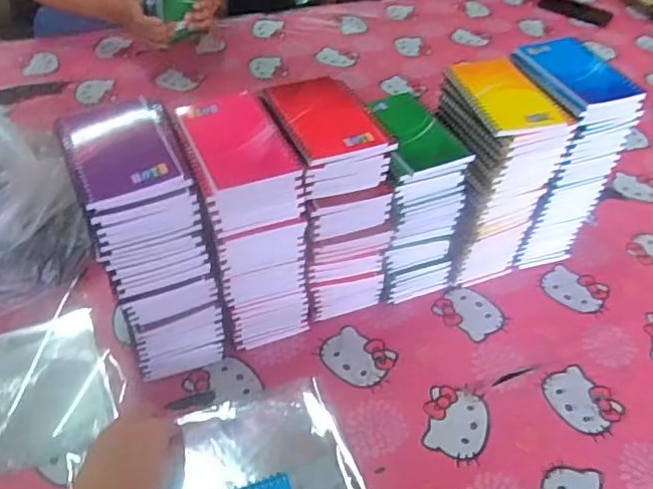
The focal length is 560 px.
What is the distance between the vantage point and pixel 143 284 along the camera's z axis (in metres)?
0.527

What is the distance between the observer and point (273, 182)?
500 millimetres

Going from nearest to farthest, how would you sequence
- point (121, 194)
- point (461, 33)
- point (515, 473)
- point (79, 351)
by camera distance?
point (121, 194), point (515, 473), point (79, 351), point (461, 33)

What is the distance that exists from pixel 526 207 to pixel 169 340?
1.495ft

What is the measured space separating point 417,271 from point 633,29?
1046 millimetres

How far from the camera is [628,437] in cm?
63.6

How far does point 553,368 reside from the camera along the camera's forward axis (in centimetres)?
68.6

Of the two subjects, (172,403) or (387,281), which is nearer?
(172,403)

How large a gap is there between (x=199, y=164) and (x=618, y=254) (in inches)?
25.23

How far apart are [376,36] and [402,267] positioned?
2.442 feet

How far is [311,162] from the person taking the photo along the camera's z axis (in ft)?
1.721

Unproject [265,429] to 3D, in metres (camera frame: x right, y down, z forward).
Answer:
(-0.066, 0.201, 0.614)

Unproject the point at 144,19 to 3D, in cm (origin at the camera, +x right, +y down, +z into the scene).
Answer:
(-33.5, -41.4, 102.6)

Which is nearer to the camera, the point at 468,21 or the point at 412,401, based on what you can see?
the point at 412,401

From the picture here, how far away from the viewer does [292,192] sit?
523 millimetres

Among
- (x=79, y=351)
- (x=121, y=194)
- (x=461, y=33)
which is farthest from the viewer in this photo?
(x=461, y=33)

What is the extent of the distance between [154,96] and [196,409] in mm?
645

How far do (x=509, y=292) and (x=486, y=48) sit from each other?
27.67 inches

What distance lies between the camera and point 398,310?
2.405 ft

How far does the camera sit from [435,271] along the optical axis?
2.430ft

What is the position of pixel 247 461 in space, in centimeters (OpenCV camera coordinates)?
(-8.3, 22.7, 59.1)

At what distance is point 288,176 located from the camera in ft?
1.649

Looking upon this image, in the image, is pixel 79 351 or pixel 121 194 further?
pixel 79 351
